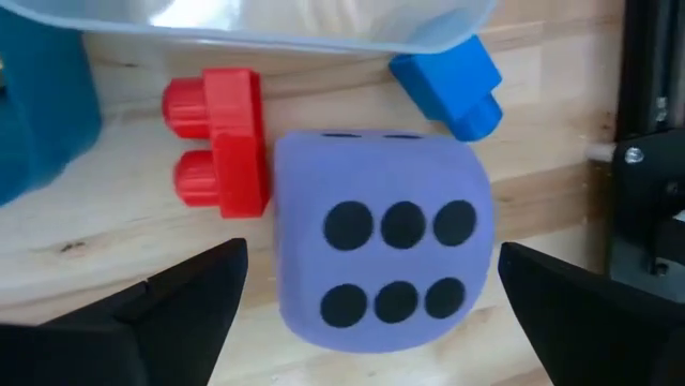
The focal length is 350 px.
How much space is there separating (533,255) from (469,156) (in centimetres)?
4.4

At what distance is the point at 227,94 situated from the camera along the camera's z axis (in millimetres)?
139

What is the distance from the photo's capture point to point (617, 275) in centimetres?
22.6

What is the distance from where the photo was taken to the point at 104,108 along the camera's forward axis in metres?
0.160

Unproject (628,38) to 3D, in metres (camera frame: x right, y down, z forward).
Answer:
(0.170, -0.093, 0.205)

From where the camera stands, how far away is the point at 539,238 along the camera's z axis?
9.12 inches

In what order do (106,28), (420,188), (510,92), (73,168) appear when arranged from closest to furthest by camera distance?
(106,28) → (420,188) → (73,168) → (510,92)

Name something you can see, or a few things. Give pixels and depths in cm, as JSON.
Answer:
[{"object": "purple foam die", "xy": [381, 241], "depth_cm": 11.5}, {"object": "blue brick", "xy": [455, 87], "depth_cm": 16.0}, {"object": "red brick", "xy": [219, 139], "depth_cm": 14.3}]

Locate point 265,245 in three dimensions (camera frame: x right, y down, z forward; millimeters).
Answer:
(-43, 28, 193)

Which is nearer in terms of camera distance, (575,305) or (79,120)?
(575,305)

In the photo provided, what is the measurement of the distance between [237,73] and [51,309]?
15.7 centimetres

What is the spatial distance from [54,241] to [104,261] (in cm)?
2.4

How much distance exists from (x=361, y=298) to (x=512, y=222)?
148 mm

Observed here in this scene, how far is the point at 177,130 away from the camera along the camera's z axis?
0.486 feet

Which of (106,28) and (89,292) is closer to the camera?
(106,28)

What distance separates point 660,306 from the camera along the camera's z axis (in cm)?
6.7

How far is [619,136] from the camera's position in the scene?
0.222m

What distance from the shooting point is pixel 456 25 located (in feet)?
0.348
